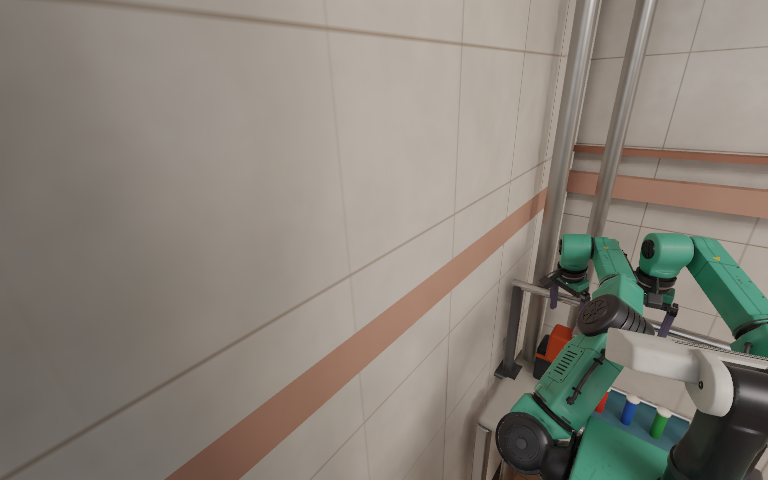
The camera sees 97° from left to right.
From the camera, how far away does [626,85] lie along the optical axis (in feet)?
3.36

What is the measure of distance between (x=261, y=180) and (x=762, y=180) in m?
1.54

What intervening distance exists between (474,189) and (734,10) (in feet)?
3.45

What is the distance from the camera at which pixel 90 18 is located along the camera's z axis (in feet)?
0.73

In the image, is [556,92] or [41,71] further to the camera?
[556,92]

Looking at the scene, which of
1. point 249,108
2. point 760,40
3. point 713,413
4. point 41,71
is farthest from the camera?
point 760,40

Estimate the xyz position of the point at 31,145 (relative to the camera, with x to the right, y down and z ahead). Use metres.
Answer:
(-0.222, -0.059, 0.216)

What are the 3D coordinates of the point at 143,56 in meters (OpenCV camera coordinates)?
(-0.174, -0.133, 0.249)

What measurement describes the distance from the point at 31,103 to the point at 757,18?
5.296 feet

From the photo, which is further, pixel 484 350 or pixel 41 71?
pixel 484 350

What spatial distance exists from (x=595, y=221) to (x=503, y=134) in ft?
2.12

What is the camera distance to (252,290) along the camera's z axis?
0.37 metres

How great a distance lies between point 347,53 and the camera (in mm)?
391

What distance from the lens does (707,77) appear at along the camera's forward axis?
1.10 metres

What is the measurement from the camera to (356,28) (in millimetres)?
393

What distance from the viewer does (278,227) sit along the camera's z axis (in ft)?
1.22

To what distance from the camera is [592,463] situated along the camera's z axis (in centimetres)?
49.3

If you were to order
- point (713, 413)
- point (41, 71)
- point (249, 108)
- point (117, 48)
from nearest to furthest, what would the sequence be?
point (41, 71) < point (117, 48) < point (249, 108) < point (713, 413)

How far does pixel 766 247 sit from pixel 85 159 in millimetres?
1737

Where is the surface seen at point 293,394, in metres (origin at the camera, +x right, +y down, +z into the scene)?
(-0.119, 0.203, 0.451)

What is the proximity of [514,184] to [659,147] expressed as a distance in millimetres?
723

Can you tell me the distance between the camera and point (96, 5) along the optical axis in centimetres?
22.4

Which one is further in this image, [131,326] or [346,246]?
[346,246]
